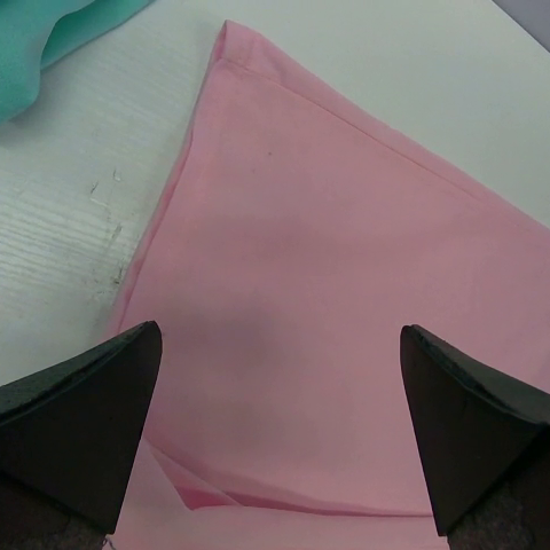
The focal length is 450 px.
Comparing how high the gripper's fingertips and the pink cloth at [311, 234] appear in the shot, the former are lower.
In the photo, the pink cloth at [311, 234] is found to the right of the gripper.
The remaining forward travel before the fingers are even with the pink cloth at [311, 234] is 0.102 m.
